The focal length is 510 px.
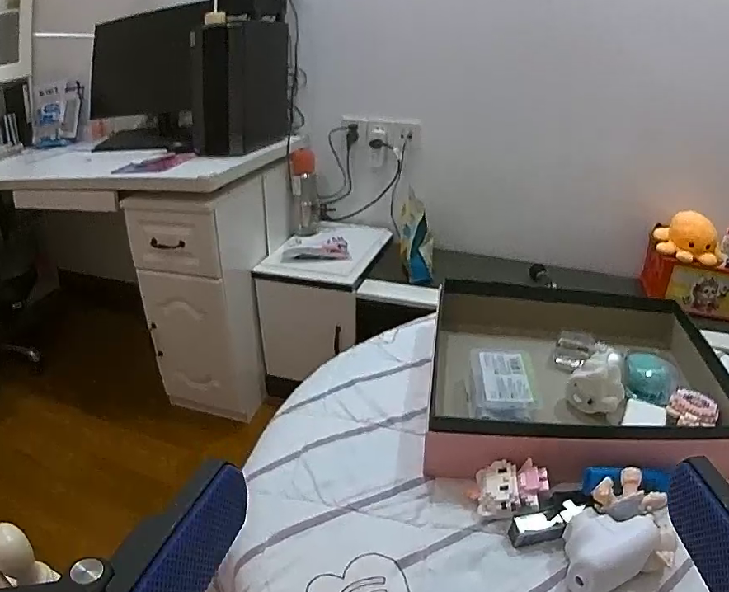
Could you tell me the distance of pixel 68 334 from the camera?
1.883 meters

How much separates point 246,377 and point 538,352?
3.526 feet

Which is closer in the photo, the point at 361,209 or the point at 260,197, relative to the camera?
the point at 260,197

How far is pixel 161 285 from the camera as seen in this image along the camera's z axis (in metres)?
1.294

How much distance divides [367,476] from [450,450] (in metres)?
0.067

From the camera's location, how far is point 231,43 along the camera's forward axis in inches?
46.07

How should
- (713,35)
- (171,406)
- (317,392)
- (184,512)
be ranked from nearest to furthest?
(184,512), (317,392), (713,35), (171,406)

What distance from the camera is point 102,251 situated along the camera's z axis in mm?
2128

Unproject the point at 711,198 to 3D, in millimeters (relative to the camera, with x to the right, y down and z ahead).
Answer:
(1018, -308, 1244)

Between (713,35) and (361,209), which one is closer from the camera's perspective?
(713,35)

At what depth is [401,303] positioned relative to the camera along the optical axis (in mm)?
1291

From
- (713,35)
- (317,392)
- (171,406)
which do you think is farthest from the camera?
(171,406)

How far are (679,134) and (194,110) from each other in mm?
1360

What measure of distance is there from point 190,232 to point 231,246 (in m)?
0.115

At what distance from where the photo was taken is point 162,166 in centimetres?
124.6

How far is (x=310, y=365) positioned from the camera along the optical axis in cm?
146.4

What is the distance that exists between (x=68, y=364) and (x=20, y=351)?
0.711ft

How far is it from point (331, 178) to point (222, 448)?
881mm

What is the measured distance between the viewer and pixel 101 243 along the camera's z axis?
6.915 feet

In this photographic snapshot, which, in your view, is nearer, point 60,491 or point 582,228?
point 60,491

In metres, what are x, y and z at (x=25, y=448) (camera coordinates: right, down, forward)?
(-1.100, 0.454, 1.297)

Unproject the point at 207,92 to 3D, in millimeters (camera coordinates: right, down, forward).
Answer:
(-434, -534, 1239)

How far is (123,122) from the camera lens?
5.598 ft
